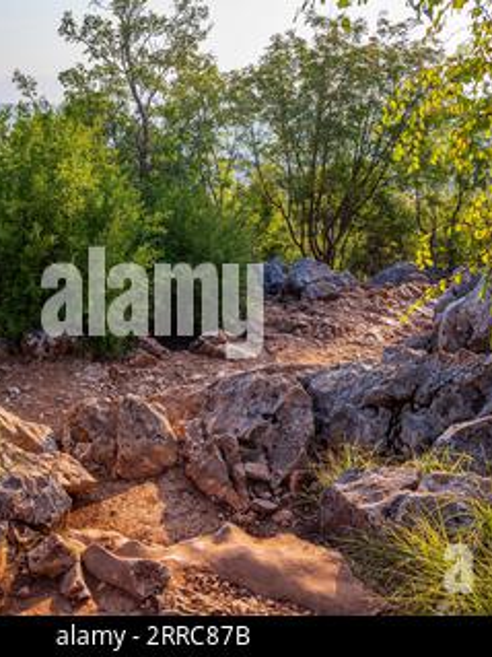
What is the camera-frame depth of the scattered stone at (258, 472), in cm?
515.2
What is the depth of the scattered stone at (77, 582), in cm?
353.5
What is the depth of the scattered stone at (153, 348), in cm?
878.1
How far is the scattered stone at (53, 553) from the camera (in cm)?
368.4
